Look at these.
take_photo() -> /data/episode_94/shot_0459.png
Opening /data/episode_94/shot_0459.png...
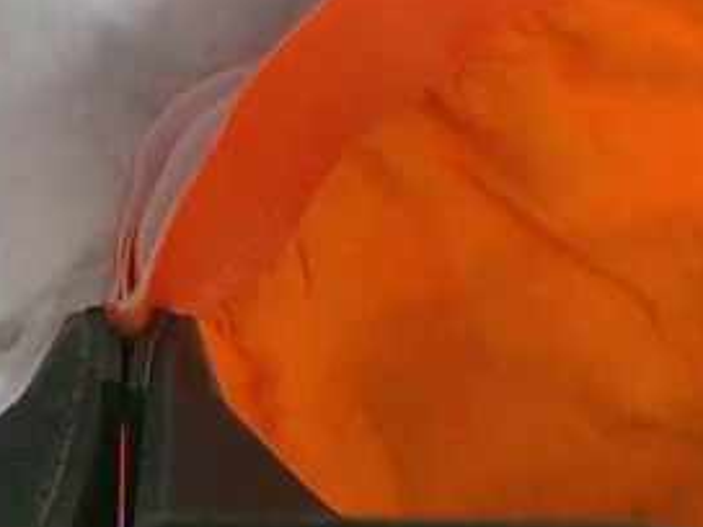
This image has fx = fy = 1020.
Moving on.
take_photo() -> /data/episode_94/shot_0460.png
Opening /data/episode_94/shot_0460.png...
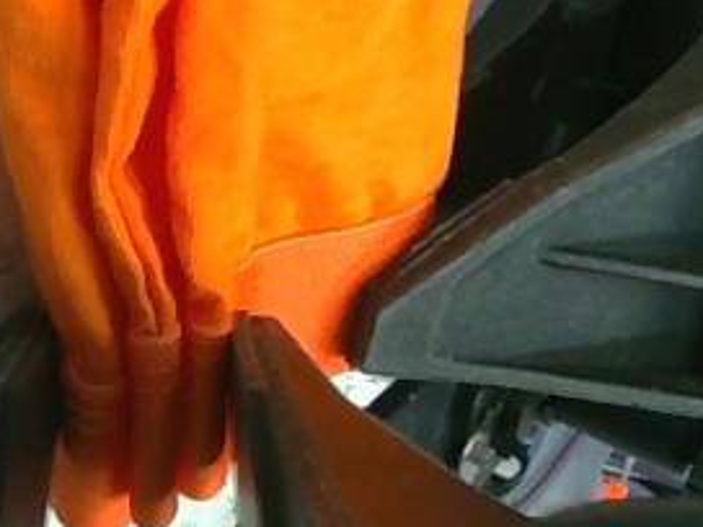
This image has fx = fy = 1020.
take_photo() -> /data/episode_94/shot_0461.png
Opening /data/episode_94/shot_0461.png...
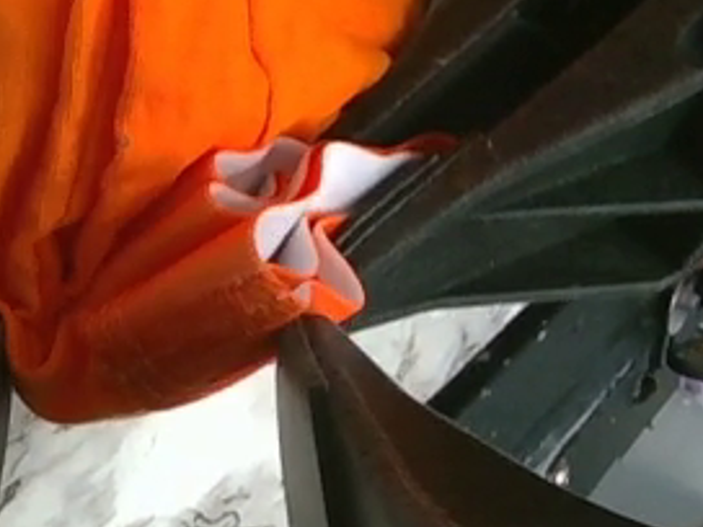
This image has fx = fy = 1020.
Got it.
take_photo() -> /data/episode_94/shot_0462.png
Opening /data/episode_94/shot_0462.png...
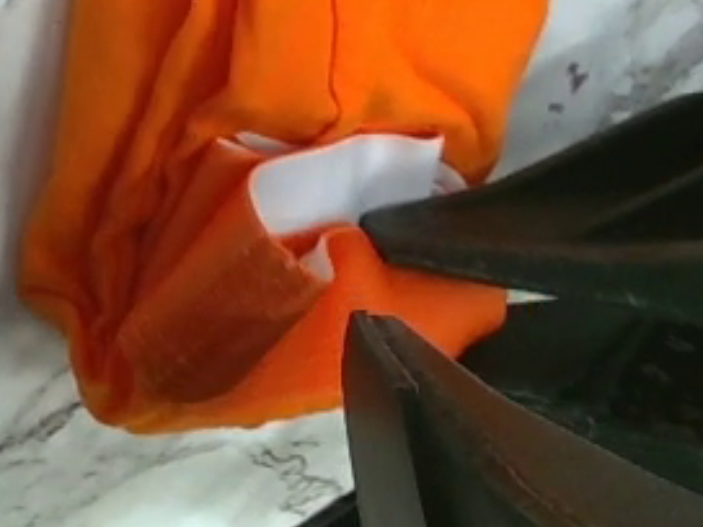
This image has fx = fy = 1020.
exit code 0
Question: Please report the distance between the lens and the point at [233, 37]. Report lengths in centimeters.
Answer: ~14.7 centimeters

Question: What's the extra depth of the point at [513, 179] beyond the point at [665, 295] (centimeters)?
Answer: ~2.7 centimeters

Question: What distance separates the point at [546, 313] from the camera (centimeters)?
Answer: ~21.7 centimeters

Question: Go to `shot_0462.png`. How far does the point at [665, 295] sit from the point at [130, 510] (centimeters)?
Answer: ~10.7 centimeters

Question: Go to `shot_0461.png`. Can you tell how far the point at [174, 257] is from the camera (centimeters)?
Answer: ~14.0 centimeters

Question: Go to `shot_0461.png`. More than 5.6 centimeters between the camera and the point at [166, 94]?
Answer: yes

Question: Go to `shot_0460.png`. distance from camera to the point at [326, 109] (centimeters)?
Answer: ~14.9 centimeters

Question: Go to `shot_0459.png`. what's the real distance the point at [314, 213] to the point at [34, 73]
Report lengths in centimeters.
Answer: ~5.8 centimeters

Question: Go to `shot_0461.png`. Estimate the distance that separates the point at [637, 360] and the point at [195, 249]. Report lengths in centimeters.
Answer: ~33.8 centimeters

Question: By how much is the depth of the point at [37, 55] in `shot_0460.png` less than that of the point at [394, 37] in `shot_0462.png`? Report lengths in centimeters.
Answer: 6.2 centimeters

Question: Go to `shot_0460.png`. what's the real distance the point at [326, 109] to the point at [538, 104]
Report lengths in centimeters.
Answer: ~8.6 centimeters

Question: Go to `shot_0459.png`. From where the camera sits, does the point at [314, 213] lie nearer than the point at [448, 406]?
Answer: yes

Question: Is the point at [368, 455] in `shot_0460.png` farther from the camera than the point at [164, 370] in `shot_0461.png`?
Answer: no

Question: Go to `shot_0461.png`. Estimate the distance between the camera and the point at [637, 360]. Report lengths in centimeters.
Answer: ~44.5 centimeters

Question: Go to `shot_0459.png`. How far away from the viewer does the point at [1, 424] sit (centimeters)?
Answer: ~9.5 centimeters

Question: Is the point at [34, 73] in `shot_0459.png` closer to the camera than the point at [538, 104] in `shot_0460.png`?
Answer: yes

